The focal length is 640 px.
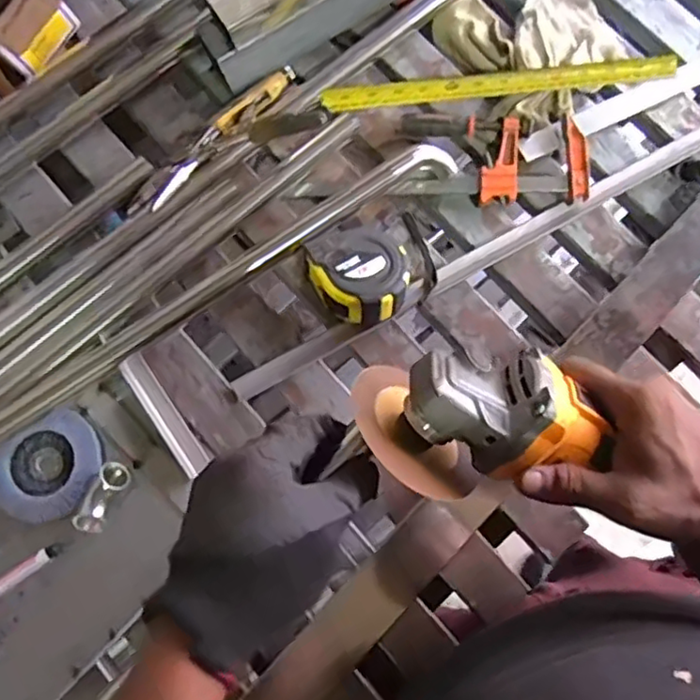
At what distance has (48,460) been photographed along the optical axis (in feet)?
1.864

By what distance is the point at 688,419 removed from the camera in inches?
14.99

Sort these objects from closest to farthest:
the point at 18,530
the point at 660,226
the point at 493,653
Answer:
the point at 493,653 → the point at 18,530 → the point at 660,226

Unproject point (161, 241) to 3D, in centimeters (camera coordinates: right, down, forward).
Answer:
(-17.5, -10.2, 60.2)

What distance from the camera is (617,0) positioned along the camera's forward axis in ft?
2.210

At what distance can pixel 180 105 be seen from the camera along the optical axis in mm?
651

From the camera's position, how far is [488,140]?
2.057 ft

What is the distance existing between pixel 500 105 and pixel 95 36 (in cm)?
41.7

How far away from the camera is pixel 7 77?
0.638 m

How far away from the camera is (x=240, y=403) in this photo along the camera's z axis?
0.586m

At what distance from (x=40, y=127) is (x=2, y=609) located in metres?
0.444

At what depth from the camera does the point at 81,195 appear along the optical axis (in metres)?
0.625

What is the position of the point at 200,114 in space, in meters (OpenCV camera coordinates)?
(-0.149, -0.236, 0.644)

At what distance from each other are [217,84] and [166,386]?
31.2cm

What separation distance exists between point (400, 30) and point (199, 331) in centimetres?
36.7

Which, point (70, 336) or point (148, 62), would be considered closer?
point (70, 336)

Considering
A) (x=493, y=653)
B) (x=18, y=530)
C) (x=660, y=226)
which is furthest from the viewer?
(x=660, y=226)

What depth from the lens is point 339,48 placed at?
677 mm

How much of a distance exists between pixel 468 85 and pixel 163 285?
13.64 inches

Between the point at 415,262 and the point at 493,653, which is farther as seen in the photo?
the point at 415,262

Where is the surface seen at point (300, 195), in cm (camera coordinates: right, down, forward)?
(-4.9, -15.2, 63.3)

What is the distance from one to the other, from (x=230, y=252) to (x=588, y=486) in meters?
0.387
